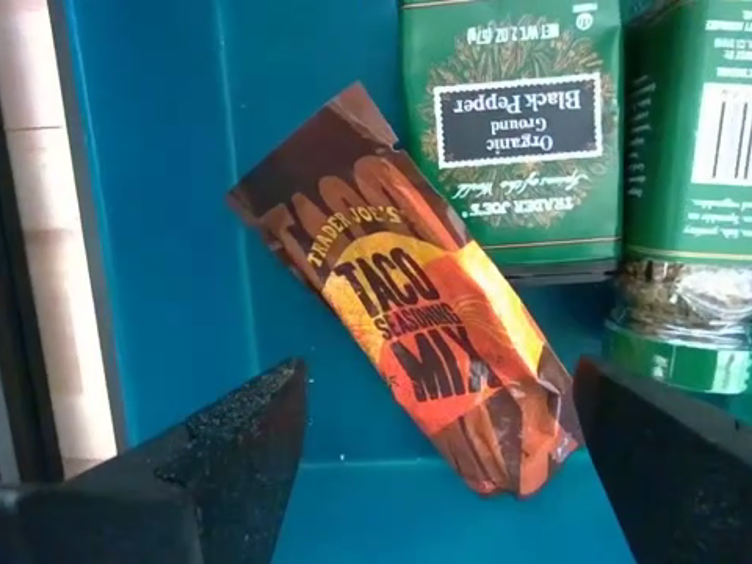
Prompt: Would the part of the green black pepper box at pixel 517,127 survive a crop that discards the right half of the image?
Response: no

Prompt: Should a rope on the green-capped spice jar at pixel 721,187 be pulled rightwards to centre it in the frame?
Response: no

Prompt: To close up the packing gap between the gripper and the green-capped spice jar at pixel 721,187, which direction should the green-capped spice jar at pixel 721,187 be pushed, as seen from the camera, right or left?
Response: left

